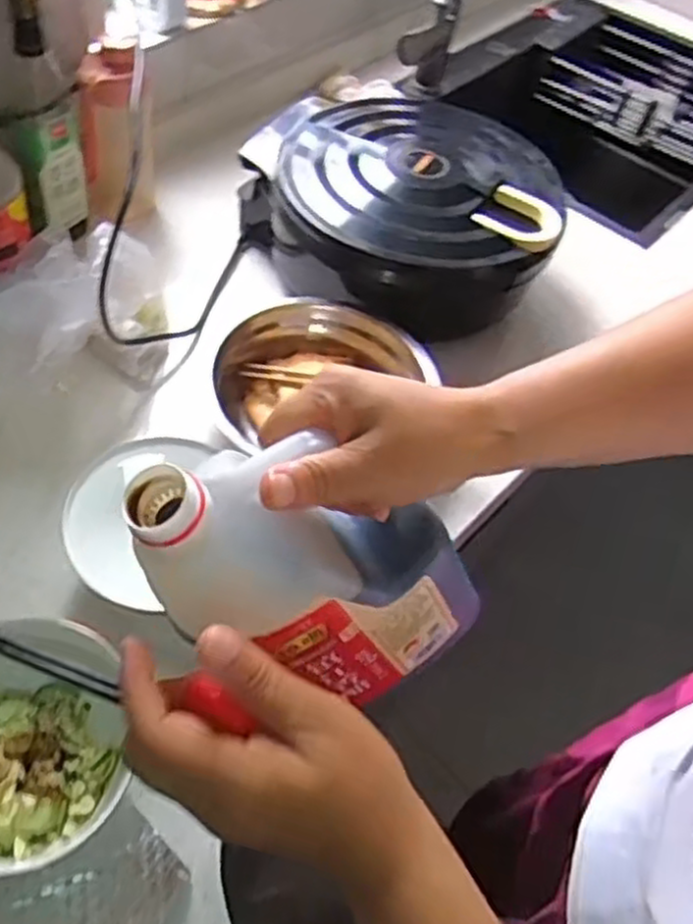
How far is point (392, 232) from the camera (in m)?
0.772
